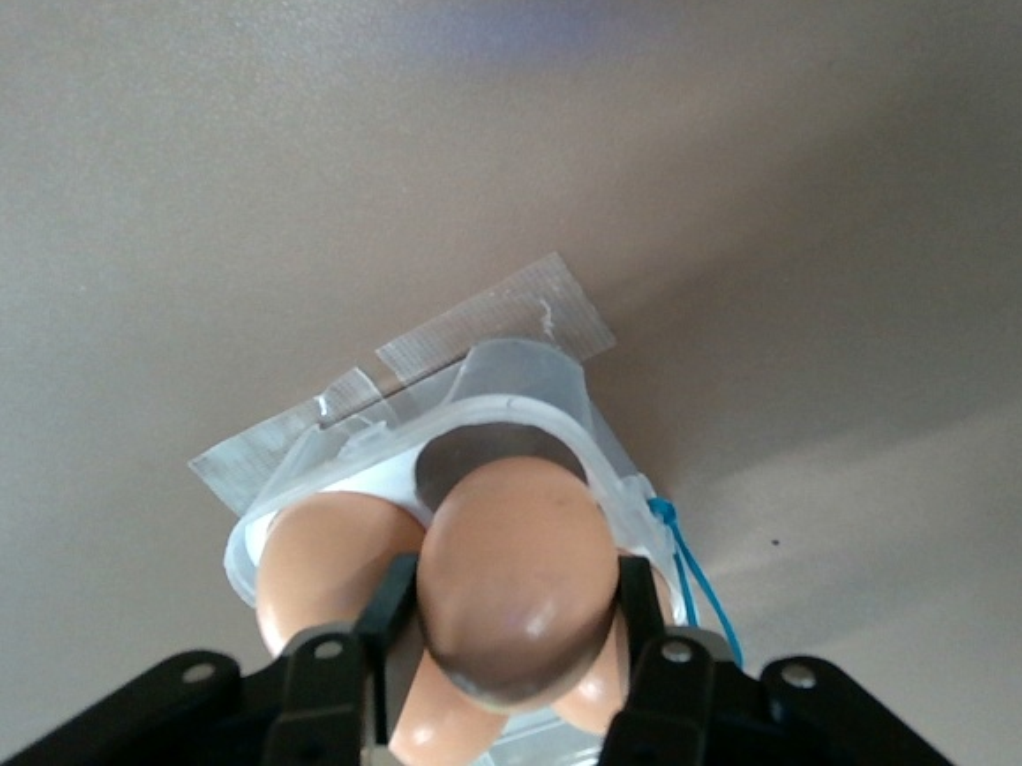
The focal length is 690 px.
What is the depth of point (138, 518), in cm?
21.9
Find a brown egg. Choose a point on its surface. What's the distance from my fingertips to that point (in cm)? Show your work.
Where the fingertips would meet: pixel (523, 593), depth: about 16.4 cm
Brown egg: pixel (516, 588), depth: about 12.8 cm
Ahead = object depth - fingertip depth = 12.8 - 16.4 = -3.6 cm
Right of the fingertips: about 0.1 cm
Down from the fingertips: about -1.4 cm
Total distance = sqrt(ahead^2 + right^2 + down^2) = sqrt((-3.6)^2 + 0.1^2 + (-1.4)^2) = 3.9 cm
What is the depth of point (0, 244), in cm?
17.4
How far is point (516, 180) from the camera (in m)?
0.16
